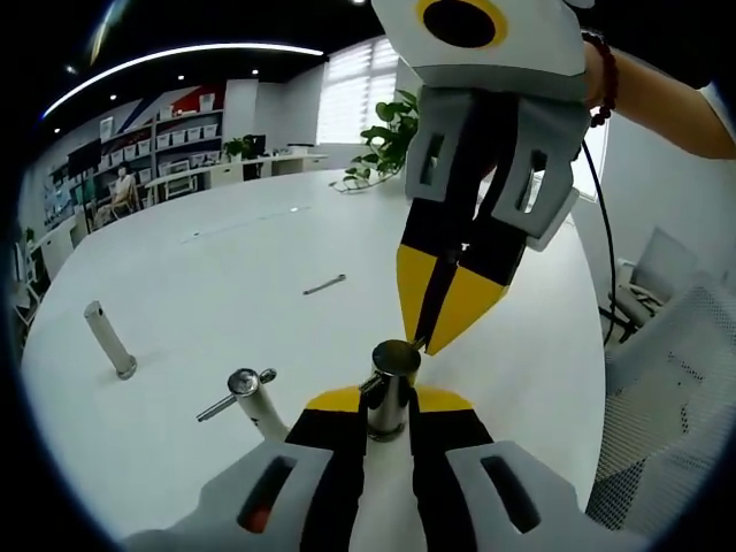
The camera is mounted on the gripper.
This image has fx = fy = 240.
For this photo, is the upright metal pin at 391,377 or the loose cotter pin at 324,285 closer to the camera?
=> upright metal pin
